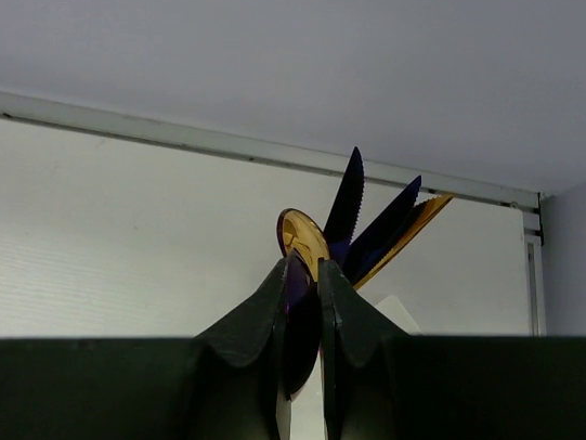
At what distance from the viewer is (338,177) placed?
48.2cm

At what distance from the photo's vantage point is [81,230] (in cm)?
42.0

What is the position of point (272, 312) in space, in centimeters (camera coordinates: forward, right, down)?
(9.5, -0.4, 2.0)

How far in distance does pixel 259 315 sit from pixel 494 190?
0.505 metres

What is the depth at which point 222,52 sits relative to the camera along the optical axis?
35.3 centimetres

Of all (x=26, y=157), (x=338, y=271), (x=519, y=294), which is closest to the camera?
(x=338, y=271)

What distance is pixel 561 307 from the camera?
494mm

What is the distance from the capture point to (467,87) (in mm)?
357

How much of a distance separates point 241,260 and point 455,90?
25.9 cm

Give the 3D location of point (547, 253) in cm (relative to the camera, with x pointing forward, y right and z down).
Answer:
(52.4, 32.0, 4.2)

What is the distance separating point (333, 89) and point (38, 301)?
1.090 feet

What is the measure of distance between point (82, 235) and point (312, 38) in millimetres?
285

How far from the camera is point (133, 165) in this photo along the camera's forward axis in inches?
17.57

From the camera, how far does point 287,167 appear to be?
1.582 feet

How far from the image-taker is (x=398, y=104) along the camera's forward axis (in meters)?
0.394

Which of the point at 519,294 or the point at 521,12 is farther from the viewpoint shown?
the point at 519,294

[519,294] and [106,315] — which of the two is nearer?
[106,315]

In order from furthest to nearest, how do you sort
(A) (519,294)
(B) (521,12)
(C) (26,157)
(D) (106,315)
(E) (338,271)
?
(A) (519,294) > (C) (26,157) > (D) (106,315) > (B) (521,12) > (E) (338,271)

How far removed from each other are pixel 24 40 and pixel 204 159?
0.188 meters

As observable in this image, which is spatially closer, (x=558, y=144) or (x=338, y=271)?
(x=338, y=271)

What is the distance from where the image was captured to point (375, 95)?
386mm

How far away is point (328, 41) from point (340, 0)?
0.041 metres

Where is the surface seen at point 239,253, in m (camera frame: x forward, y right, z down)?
(0.439, -0.054, 0.033)
